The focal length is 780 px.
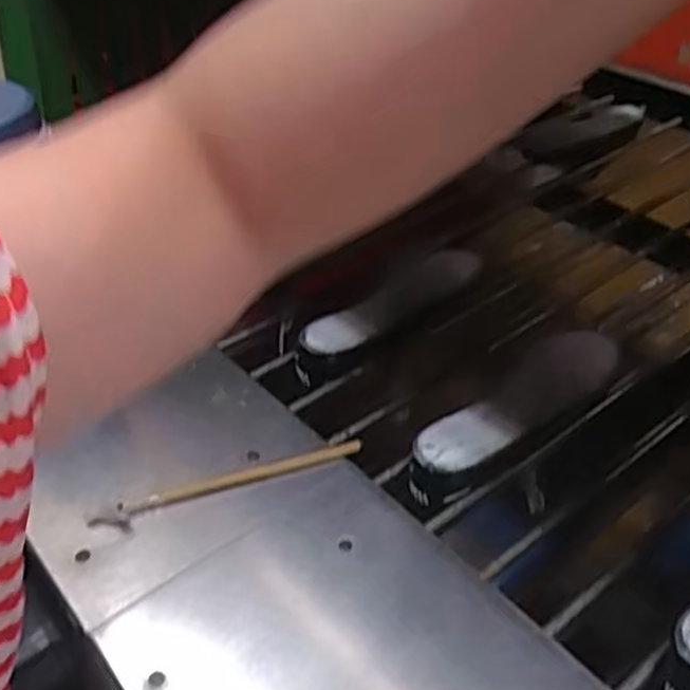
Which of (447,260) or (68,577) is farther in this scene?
(447,260)

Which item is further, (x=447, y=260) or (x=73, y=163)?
(x=447, y=260)

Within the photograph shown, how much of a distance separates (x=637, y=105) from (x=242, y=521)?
1017 mm

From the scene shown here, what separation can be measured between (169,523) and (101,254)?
36.0 centimetres

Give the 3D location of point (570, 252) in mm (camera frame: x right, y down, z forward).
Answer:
(326, -134, 1135)

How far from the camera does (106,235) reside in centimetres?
29.4

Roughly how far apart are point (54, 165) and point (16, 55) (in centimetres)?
69.3

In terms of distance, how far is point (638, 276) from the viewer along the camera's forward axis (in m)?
1.338

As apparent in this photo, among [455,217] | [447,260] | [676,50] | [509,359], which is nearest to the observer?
[676,50]

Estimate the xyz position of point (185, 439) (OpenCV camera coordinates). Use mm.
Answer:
(-137, 81, 673)

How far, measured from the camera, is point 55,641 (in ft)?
2.335

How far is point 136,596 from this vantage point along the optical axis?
56.3 cm

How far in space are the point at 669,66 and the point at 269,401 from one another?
473 mm

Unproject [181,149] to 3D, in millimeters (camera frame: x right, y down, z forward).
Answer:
(-55, -66, 266)

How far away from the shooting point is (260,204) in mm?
272

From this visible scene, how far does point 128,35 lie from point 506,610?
684 millimetres

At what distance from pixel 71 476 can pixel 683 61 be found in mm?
536

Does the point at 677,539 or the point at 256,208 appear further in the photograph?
the point at 677,539

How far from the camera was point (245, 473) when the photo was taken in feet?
2.106

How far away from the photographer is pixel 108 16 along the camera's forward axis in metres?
0.830

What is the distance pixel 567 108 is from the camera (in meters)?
1.376

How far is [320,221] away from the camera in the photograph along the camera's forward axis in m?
0.381

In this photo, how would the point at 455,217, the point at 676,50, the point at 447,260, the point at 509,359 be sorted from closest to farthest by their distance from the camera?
the point at 676,50 < the point at 509,359 < the point at 447,260 < the point at 455,217
